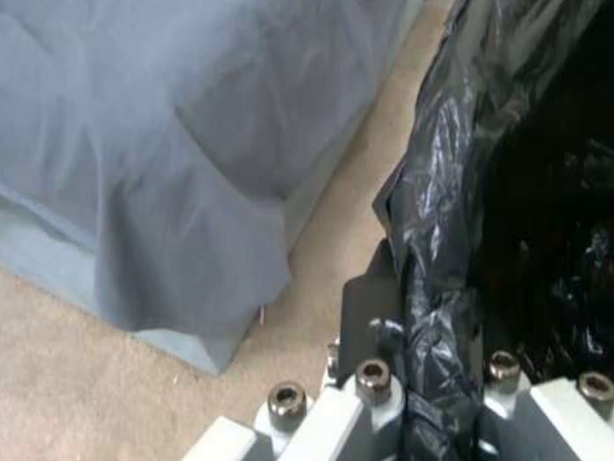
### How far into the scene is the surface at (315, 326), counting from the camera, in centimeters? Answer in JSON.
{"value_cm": 56.2}

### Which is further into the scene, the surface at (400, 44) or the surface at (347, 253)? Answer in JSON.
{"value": "surface at (400, 44)"}

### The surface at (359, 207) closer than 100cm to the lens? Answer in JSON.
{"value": true}

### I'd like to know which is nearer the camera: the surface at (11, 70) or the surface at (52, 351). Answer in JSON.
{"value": "surface at (11, 70)"}

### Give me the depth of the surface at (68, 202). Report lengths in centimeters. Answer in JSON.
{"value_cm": 38.9}

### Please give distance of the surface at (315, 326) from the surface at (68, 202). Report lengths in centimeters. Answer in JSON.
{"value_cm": 29.7}

